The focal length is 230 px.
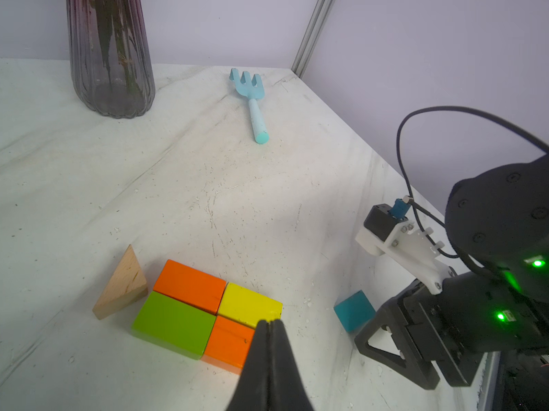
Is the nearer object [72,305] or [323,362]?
[72,305]

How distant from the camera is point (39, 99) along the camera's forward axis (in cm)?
30.2

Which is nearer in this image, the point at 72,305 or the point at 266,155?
the point at 72,305

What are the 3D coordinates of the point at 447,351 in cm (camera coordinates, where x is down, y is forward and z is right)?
(10.7, 18.4, 13.5)

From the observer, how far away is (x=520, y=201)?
134 millimetres

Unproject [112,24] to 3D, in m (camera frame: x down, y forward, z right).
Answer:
(-0.198, 0.264, -0.190)

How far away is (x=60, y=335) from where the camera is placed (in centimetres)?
18.5

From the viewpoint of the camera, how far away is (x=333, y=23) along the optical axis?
25.21 inches

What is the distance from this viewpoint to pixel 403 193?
523mm

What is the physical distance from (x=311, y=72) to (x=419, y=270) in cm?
68.0

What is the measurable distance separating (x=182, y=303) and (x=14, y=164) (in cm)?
23.8

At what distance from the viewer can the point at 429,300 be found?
20.6 cm

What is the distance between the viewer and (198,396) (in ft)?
0.64

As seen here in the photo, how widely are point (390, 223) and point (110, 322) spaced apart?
0.908 feet

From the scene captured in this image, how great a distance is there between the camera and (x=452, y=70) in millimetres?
498

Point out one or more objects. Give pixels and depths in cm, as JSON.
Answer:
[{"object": "tan triangle", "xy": [124, 284], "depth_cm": 19.6}, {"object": "table", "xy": [198, 178], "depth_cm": 32.9}]

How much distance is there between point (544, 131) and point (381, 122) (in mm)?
300

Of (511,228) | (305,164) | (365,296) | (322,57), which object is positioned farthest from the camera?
(322,57)
